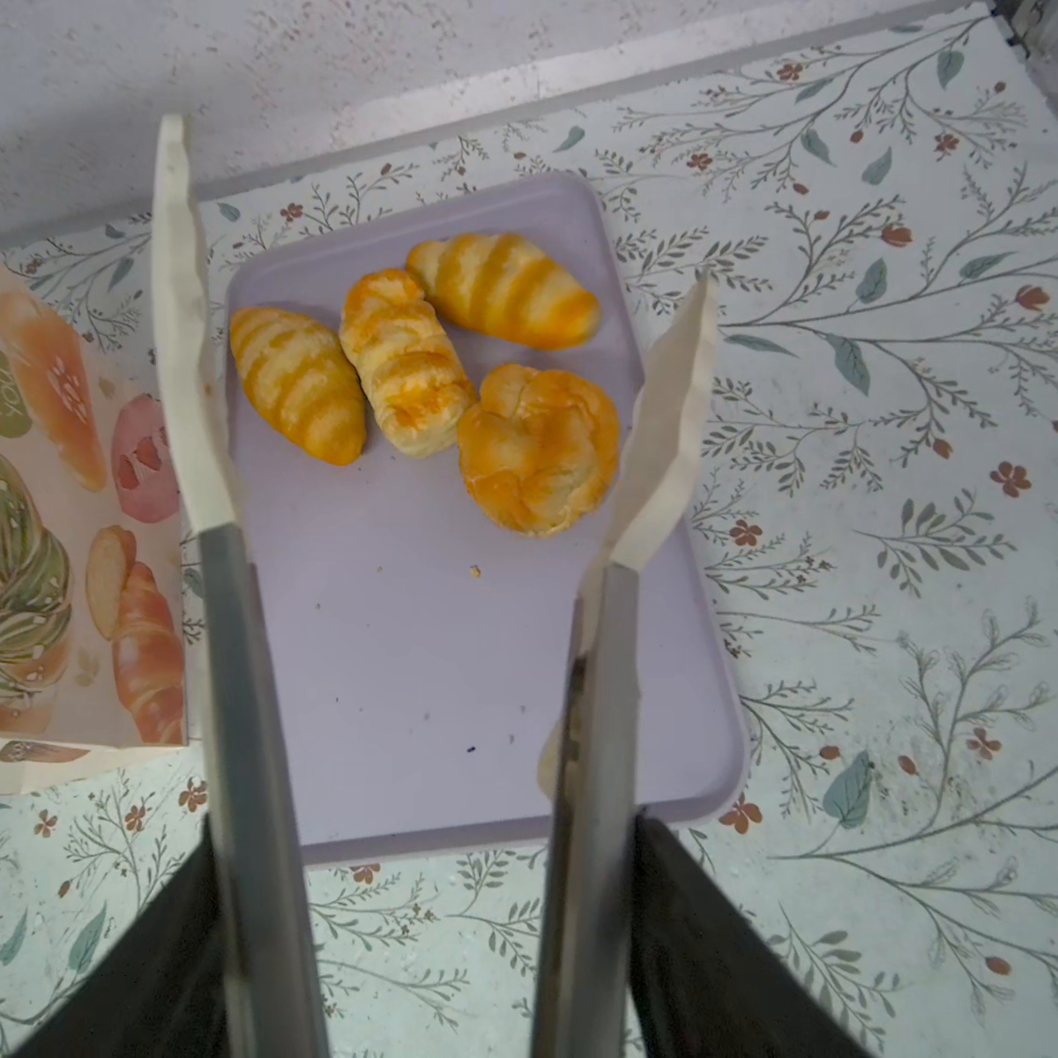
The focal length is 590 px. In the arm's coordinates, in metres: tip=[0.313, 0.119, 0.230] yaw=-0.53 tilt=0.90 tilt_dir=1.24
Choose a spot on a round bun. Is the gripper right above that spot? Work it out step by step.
Round bun: pixel (538, 448)
Where the gripper would land: (543, 808)
Error right in the image ~ 0.012 m
Error up in the image ~ 0.156 m
Image right, in the arm's axes = (cos(yaw), sin(yaw)) = (cos(-0.53), sin(-0.53)) = (0.863, -0.506)
Image up, in the arm's axes = (-sin(yaw), cos(yaw)) = (0.506, 0.863)
Move = error right * image right + error up * image up = 0.012 * (0.863, -0.506) + 0.156 * (0.506, 0.863) = (0.089, 0.129) m
New position = tip + move = (0.313, 0.119) + (0.089, 0.129) = (0.402, 0.248) m
Length of the move = sqrt(0.089**2 + 0.129**2) = 0.157 m
Lined up (within 0.02 m)? 0.157 >= 0.02, so no
